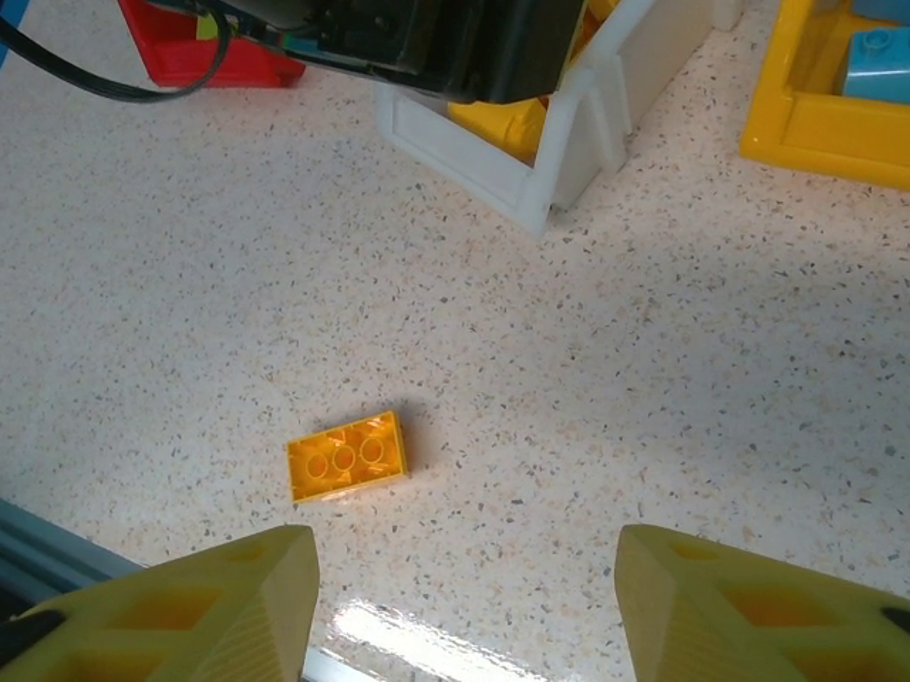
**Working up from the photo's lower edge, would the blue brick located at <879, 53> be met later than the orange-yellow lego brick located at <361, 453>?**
Yes

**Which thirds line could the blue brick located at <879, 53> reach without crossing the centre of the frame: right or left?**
Right

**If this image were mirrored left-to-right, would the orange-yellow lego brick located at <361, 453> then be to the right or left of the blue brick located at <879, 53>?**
Right

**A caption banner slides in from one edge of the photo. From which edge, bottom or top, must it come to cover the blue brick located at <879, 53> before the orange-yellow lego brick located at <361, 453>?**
Top

